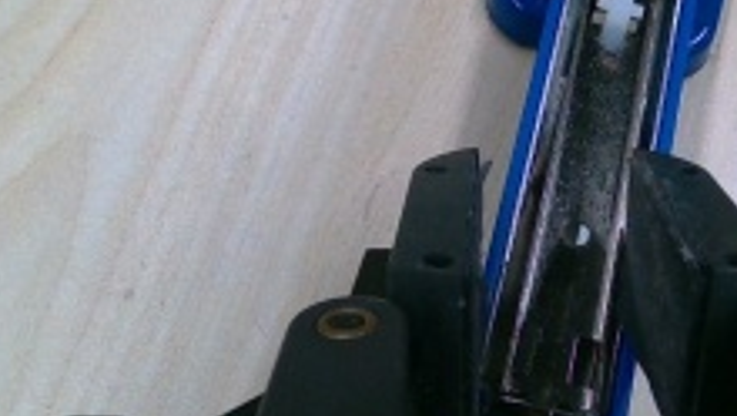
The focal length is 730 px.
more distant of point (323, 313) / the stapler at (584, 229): The stapler at (584, 229)
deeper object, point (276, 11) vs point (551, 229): Point (276, 11)
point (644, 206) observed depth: 9 cm
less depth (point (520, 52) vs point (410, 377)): Point (410, 377)
